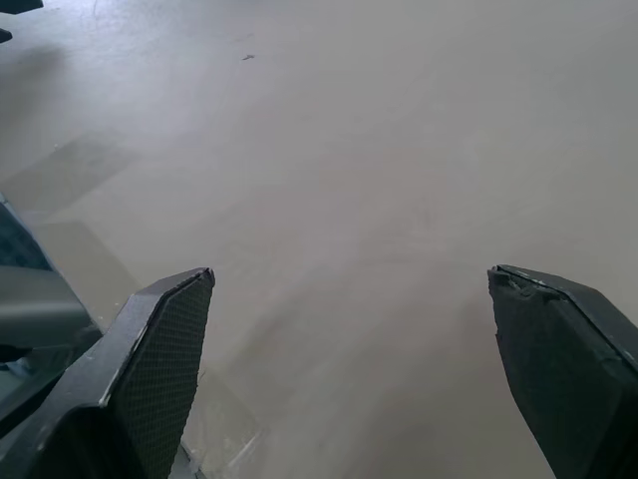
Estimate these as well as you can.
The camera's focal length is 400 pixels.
Question: What's the difference between how far the spot at 261,446 is and how far the spot at 587,463 is from the camera?
Answer: 0.052m

Question: From where the camera stands, is the spot at 143,79 or the spot at 136,320 closer?
Answer: the spot at 136,320

Question: What depth would a depth sensor at the camera report for the spot at 131,302?
Answer: 0.073m

Question: How far do you reckon the spot at 166,94 is from the spot at 247,332?
Answer: 0.200m

Question: Is the spot at 166,94 out past 0.7m from the camera?
Answer: no

Question: Please tell me the depth of the spot at 247,332 as seen from the camera.
Answer: 0.139m

